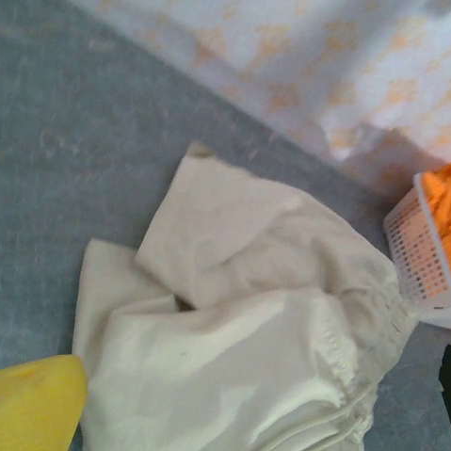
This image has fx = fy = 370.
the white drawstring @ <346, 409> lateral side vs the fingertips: right
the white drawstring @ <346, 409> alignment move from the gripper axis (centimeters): right by 9, down by 26
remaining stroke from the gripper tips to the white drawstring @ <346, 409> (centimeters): 19
